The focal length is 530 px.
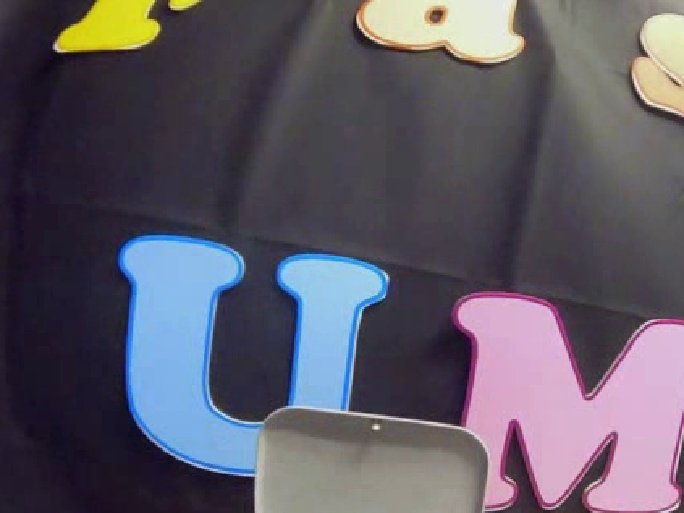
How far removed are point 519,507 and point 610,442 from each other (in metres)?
0.15

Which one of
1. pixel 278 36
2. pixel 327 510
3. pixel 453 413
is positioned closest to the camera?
pixel 327 510

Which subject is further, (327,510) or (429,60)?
(429,60)

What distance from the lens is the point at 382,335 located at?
596mm

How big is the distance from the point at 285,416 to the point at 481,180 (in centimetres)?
39.2

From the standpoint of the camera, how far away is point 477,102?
62.7 centimetres

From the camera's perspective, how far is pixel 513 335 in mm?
573

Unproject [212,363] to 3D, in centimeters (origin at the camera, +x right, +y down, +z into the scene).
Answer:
(-16.3, 13.9, 60.7)

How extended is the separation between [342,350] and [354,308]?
0.06 m

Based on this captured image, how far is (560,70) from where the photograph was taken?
62.6 centimetres

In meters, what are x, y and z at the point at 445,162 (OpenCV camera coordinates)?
(0.121, -0.132, 0.615)

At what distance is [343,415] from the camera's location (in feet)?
1.30

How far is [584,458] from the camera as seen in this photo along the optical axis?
0.54 metres

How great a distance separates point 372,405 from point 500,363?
0.16m

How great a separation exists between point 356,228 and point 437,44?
0.31 metres

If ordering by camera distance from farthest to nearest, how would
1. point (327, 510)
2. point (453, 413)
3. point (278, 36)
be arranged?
point (278, 36) > point (453, 413) > point (327, 510)

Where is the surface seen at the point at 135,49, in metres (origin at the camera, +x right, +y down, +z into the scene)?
(-0.333, -0.357, 0.681)

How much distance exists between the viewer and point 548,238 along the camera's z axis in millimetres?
591

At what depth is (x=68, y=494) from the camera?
0.62 metres

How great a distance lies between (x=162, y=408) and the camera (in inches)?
23.60

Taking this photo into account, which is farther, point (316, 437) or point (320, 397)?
point (320, 397)

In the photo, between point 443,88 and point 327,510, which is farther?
point 443,88

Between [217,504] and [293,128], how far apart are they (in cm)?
54.4
